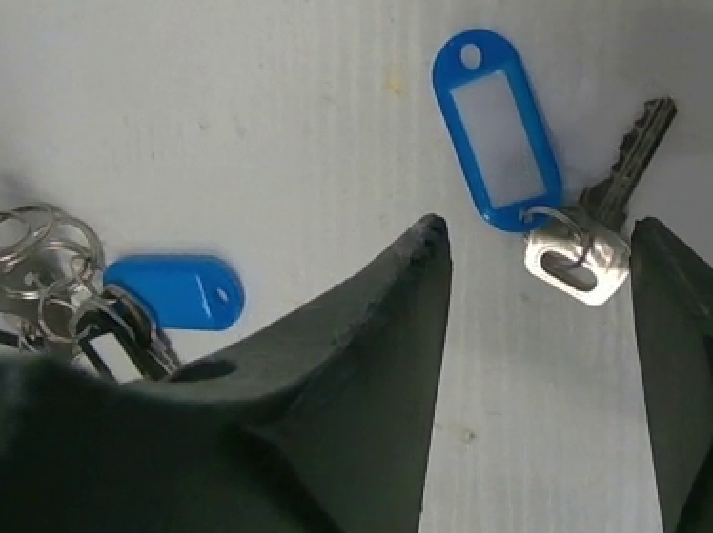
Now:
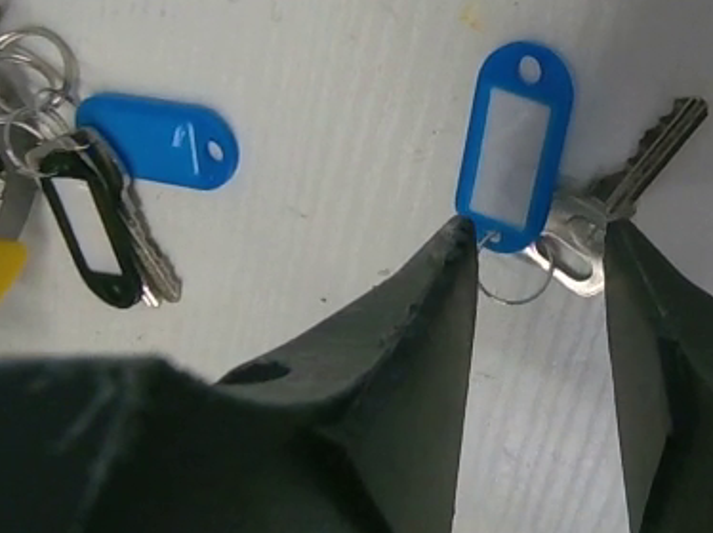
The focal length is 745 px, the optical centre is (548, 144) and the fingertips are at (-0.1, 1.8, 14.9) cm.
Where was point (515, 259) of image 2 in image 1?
[512, 282]
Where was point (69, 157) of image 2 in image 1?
[98, 315]
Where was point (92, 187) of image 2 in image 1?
[120, 339]
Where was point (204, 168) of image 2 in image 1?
[215, 311]
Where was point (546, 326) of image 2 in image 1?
[558, 338]
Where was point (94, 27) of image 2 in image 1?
[104, 188]
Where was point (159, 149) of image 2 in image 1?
[176, 300]
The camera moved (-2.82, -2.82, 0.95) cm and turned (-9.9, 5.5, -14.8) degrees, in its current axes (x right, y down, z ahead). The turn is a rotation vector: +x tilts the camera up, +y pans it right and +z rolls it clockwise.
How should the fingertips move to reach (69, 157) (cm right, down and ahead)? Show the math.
Match in image 1: (98, 315)
Lens distortion: small
Without the rotation = (98, 315) rotated by (9.9, -5.5, 14.8) degrees = (-14, 56)
Disparity in y = 56 - 157 = -101 px
Pixels from centre = 56 - 144 = -88 px
Depth = (focal length * move down - pixels from centre * move ahead) / disparity = (745 * (-2.82) - (-88) * 0.95) / (-101) = (-2100.9 - (-83.6)) / (-101) = -2017.3 / (-101) = 20.0 cm
Right of the camera = (x - centre x) * depth / focal length = (69 - 548) * 20.0 / 745 = -12.9 cm
Down from the camera = (y - centre y) * depth / focal length = (157 - 144) * 20.0 / 745 = 0.3 cm
From the fingertips = (right, down, depth) - fingertips = (-12.9, 0.3, 20.0) - (-0.1, 1.8, 14.9) = (-12.8, -1.5, 5.1) cm
Between the fingers? no
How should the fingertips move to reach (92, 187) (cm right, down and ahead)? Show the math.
Match in image 1: (120, 339)
Lens distortion: small
Without the rotation = (120, 339) rotated by (9.9, -5.5, 14.8) degrees = (7, 86)
Disparity in y = 86 - 187 = -101 px
Pixels from centre = 86 - 144 = -58 px
Depth = (focal length * move down - pixels from centre * move ahead) / disparity = (745 * (-2.82) - (-58) * 0.95) / (-101) = (-2100.9 - (-55.1)) / (-101) = -2045.8 / (-101) = 20.3 cm
Right of the camera = (x - centre x) * depth / focal length = (92 - 548) * 20.3 / 745 = -12.4 cm
Down from the camera = (y - centre y) * depth / focal length = (187 - 144) * 20.3 / 745 = 1.2 cm
From the fingertips = (right, down, depth) - fingertips = (-12.4, 1.2, 20.3) - (-0.1, 1.8, 14.9) = (-12.3, -0.6, 5.4) cm
Between the fingers? no
